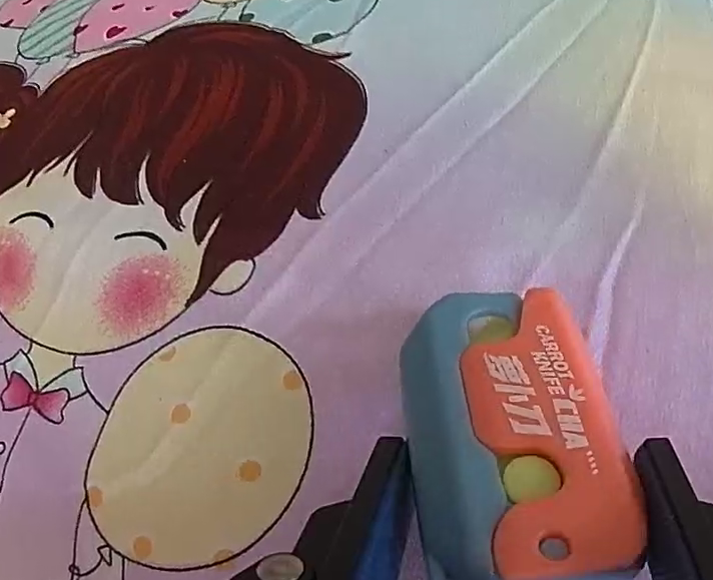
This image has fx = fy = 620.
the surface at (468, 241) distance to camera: 16.7 centimetres
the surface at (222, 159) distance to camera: 19.3 centimetres
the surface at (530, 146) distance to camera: 18.3 centimetres
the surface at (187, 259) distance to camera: 17.6 centimetres
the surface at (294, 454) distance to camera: 14.6 centimetres
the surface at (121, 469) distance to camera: 15.0 centimetres
